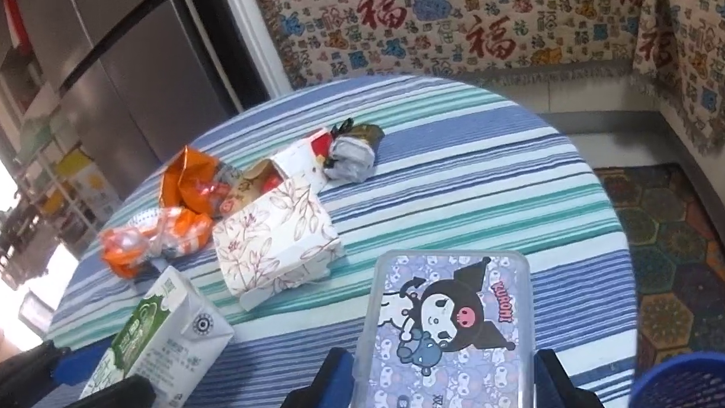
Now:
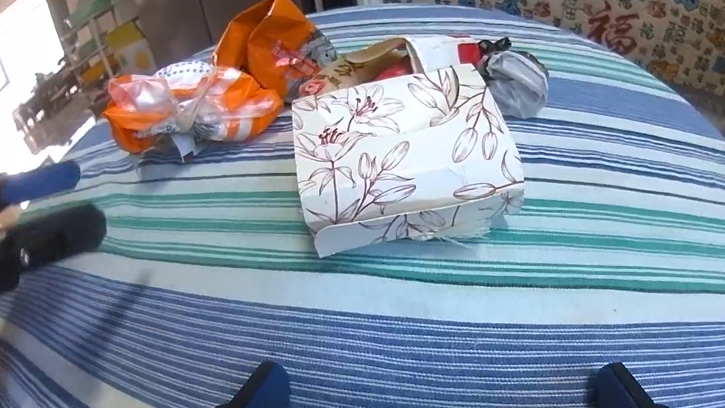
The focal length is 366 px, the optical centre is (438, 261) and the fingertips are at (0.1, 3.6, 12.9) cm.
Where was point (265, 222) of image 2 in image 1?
[219, 300]
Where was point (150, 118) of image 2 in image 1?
[133, 254]
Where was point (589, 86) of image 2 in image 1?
[423, 128]
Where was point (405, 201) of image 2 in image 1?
[276, 270]
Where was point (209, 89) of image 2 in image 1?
[164, 225]
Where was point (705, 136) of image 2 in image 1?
[523, 131]
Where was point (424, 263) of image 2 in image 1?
[303, 299]
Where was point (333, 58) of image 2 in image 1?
[237, 177]
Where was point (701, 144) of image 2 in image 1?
[516, 140]
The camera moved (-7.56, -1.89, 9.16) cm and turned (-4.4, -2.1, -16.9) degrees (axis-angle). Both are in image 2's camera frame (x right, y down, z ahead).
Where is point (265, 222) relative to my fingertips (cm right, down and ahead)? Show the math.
Match in image 1: (219, 300)
Lens distortion: too large to triangulate
Depth ≈ 15.6 cm
Right of the camera ≈ -8.1 cm
Down from the camera ≈ -1.8 cm
From the fingertips = (right, down, depth) - fingertips = (-8.1, -1.8, 15.6) - (0.1, 3.6, 12.9) = (-8.2, -5.4, 2.7) cm
Between the fingers? no
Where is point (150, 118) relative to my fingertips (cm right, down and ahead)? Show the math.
Match in image 1: (133, 254)
Lens distortion: too large to triangulate
Depth ≈ 13.8 cm
Right of the camera ≈ -15.4 cm
Down from the camera ≈ -7.7 cm
From the fingertips = (right, down, depth) - fingertips = (-15.4, -7.7, 13.8) - (0.1, 3.6, 12.9) = (-15.5, -11.3, 0.9) cm
Between the fingers? no
